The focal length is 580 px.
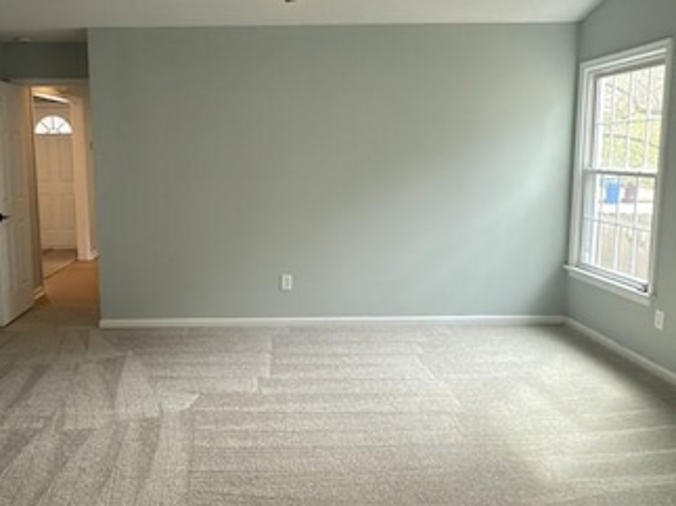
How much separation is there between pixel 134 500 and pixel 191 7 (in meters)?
3.41

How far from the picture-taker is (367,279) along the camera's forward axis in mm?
5012

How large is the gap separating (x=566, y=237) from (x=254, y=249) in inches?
102

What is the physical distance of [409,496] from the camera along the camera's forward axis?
259 cm

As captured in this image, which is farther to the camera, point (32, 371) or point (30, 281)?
point (30, 281)

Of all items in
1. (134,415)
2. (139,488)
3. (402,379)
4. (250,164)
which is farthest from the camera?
(250,164)

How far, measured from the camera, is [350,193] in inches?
192

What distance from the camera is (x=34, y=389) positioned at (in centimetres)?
344

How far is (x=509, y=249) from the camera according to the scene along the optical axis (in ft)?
16.8

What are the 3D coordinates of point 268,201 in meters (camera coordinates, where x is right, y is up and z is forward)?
(-0.60, 0.43, 4.81)

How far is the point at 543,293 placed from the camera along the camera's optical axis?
5248mm

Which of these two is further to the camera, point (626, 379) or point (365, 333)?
point (365, 333)

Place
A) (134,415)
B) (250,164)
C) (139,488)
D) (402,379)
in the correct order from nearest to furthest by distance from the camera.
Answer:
(139,488), (134,415), (402,379), (250,164)

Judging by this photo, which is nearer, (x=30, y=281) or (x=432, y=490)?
(x=432, y=490)

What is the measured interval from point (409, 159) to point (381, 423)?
7.81 ft

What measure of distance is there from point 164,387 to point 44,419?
0.74 m

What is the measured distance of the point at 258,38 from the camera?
4.60 meters

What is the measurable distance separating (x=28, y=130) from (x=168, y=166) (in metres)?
1.79

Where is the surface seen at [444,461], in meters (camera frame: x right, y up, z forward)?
(0.48, -0.99, 2.90)

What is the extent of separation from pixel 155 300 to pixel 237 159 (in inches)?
53.8

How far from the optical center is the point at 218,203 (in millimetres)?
4745

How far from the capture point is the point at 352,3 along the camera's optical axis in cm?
435

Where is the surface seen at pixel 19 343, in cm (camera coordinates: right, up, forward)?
(-250, -71, 427)
